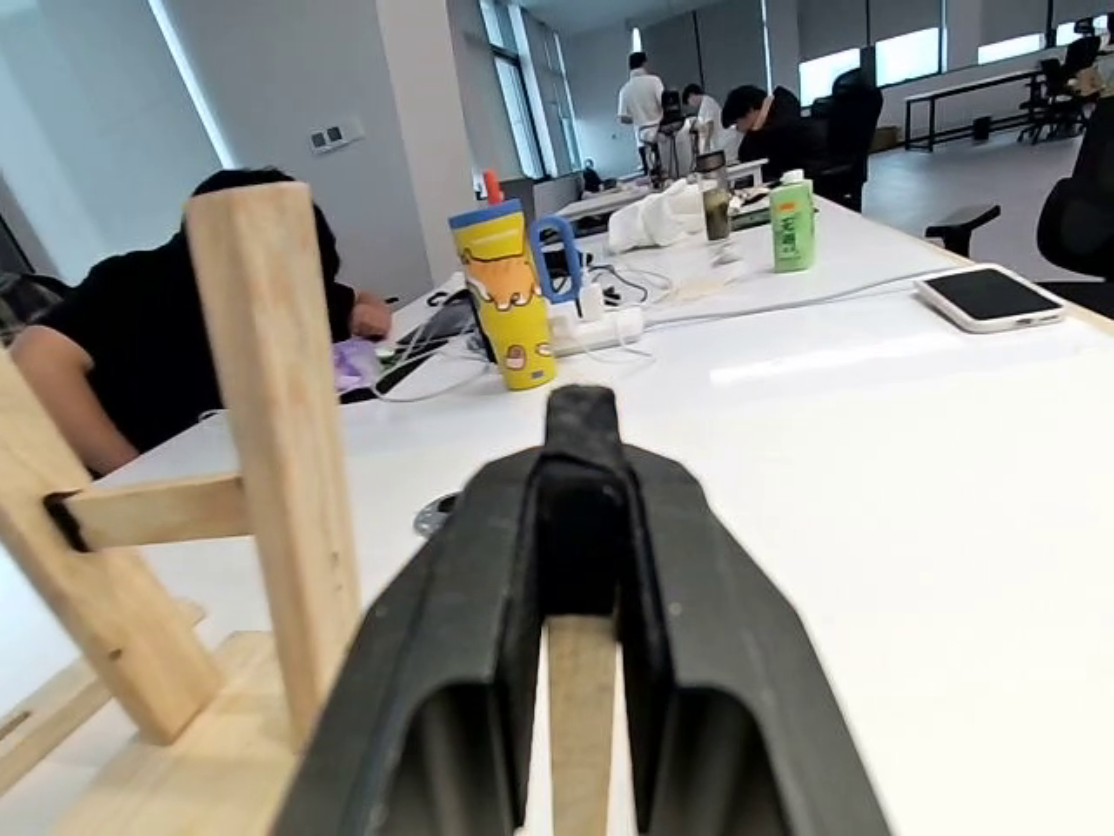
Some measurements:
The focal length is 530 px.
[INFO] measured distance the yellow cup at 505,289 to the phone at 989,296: 48.6 centimetres.
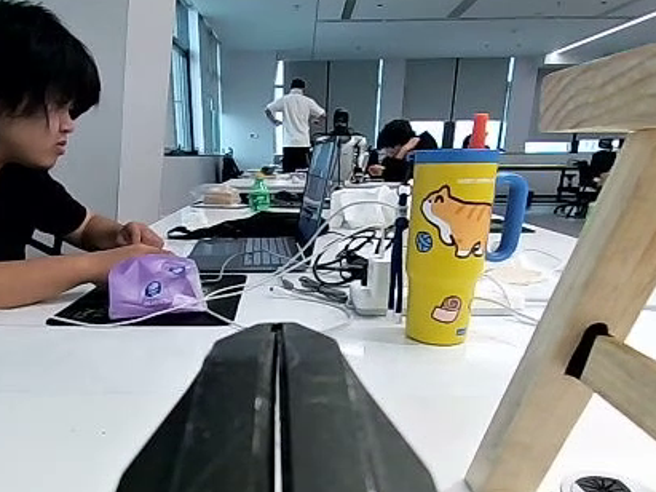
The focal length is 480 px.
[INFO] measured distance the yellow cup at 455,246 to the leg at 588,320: 29.5 centimetres.
